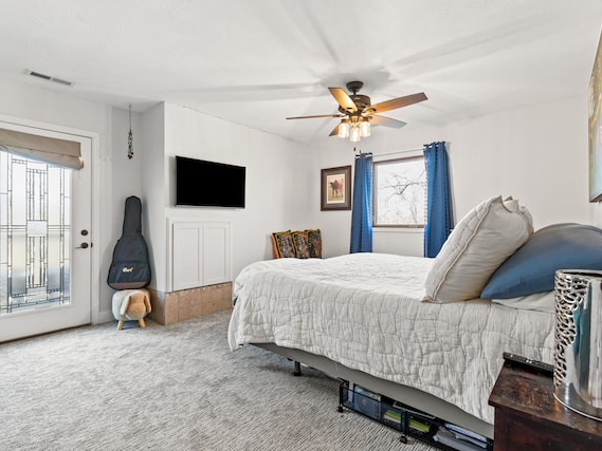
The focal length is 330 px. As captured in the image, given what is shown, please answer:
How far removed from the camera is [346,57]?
107 inches

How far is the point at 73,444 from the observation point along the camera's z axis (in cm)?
167

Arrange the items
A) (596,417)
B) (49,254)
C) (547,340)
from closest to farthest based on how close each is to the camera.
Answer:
1. (596,417)
2. (547,340)
3. (49,254)

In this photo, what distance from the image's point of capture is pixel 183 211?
3.96 meters

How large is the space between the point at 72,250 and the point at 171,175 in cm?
136

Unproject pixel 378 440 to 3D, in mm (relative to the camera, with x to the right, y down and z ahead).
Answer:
(409, 1147, 1738)

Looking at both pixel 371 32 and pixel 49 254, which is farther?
pixel 49 254

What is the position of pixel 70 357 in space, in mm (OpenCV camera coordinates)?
(-1993, 1142, 2766)

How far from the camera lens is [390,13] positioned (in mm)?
2154

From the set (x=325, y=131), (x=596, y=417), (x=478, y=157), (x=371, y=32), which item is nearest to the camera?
(x=596, y=417)

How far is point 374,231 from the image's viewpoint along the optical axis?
513cm

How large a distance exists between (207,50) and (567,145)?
3845 millimetres

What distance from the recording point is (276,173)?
5.23 metres

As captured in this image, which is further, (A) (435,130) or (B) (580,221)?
(A) (435,130)

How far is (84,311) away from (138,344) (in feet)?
3.60

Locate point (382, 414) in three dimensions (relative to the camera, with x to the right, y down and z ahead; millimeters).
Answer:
(463, 1078, 1862)

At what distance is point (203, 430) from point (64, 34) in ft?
9.42

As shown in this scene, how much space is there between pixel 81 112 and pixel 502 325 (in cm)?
437

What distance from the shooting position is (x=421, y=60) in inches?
109

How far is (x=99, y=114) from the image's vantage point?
12.4ft

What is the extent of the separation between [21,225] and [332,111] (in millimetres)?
3594

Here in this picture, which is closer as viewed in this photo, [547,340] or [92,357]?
[547,340]

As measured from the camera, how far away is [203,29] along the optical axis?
2.32 m
